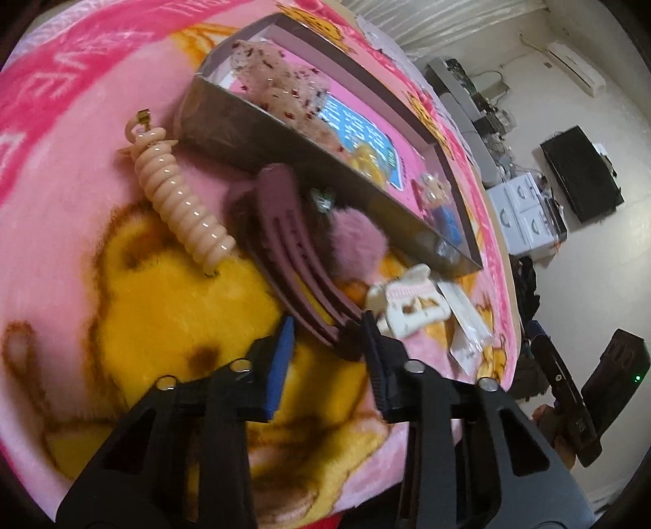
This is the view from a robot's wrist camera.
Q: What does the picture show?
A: A black two-jawed gripper reaches toward hair accessories and a grey box on a pink cloth with a yellow cartoon print, with a room and a hand holding a black device in the background.
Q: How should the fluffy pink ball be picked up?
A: Close the jaws gently around its middle so the fluff isn't crushed or pulled.
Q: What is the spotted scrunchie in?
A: The spotted scrunchie is in the grey box.
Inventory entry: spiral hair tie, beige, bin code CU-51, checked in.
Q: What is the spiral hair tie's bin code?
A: CU-51
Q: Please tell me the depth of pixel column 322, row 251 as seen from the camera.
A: approx. 12.4 centimeters
